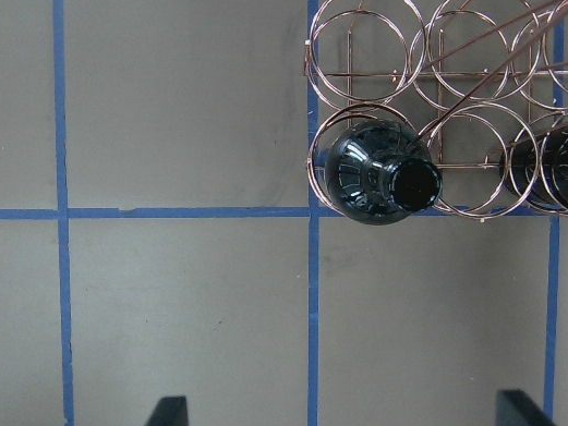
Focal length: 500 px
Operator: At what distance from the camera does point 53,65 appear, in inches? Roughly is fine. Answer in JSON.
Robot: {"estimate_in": 19}
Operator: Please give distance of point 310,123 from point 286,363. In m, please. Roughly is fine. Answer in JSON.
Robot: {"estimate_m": 0.24}
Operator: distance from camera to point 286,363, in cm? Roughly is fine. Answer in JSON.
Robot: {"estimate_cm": 50}
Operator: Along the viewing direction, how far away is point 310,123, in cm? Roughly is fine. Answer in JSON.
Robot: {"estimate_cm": 49}
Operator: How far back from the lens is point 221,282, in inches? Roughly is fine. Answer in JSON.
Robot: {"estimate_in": 20}
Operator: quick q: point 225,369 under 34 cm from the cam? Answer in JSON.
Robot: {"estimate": false}
